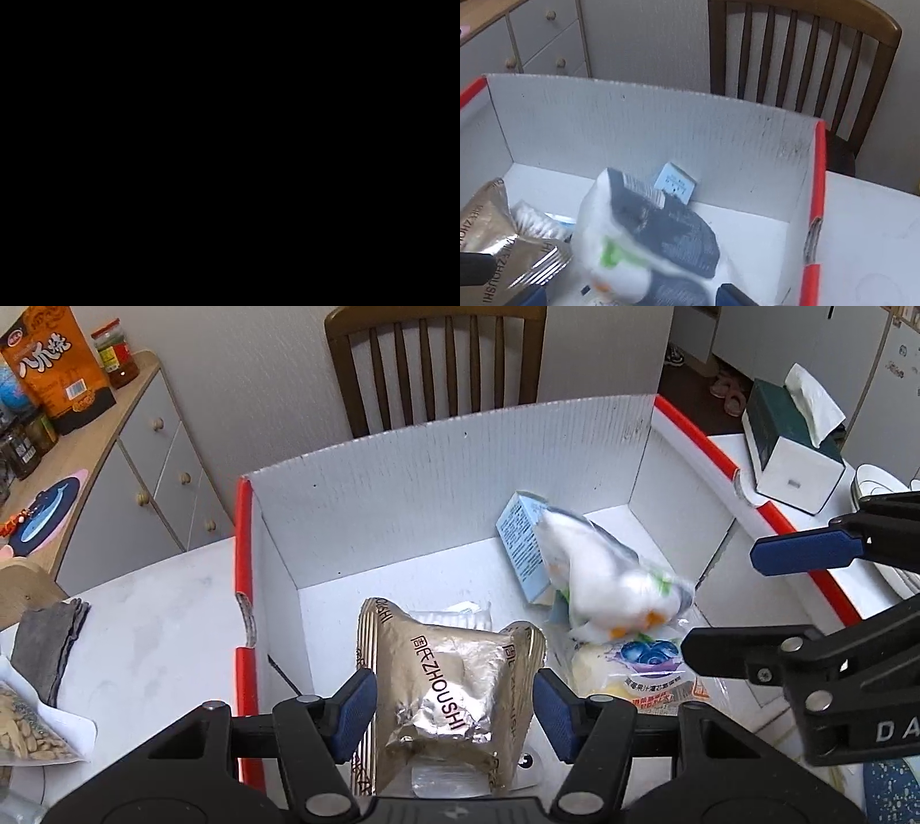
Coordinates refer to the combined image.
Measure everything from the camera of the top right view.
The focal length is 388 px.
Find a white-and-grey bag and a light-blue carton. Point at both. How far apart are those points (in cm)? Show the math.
White-and-grey bag: at (656, 240), depth ≈ 23.2 cm
Light-blue carton: at (676, 181), depth ≈ 30.5 cm
Gap across the image ≈ 4.4 cm
Depth gap = 30.5 − 23.2 = 7.3 cm
Straight-line distance = √(gap across the image² + depth gap²) = √(4.4² + 7.3²) = 8.5 cm
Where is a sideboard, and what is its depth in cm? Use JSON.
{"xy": [536, 18], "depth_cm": 79.5}
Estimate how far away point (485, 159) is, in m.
0.339
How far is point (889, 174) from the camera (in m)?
0.983
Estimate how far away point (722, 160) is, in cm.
28.7
